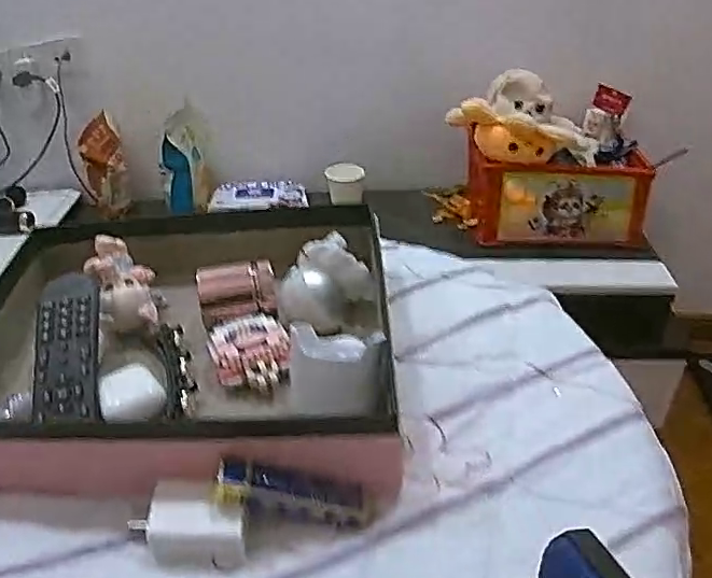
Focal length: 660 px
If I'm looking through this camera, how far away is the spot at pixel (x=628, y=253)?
117.5 centimeters
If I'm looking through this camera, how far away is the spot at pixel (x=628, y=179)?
111.6 centimeters
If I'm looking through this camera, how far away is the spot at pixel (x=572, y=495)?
34.0 centimeters
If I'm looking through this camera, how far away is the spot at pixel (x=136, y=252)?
52.1 centimeters
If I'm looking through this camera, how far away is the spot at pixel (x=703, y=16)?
117.2 centimeters
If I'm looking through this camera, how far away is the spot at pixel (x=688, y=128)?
130.5 centimeters
